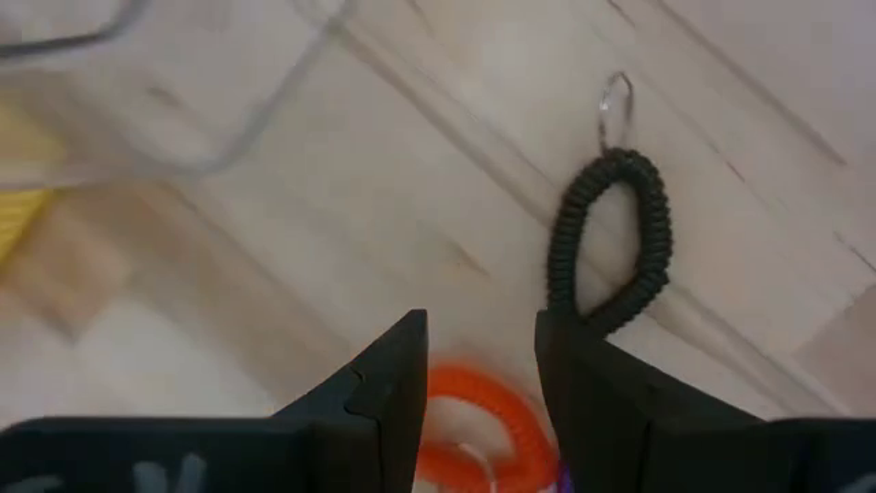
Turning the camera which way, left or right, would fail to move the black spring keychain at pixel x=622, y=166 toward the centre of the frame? left
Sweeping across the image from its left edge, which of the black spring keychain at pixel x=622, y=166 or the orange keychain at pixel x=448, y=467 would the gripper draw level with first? the orange keychain
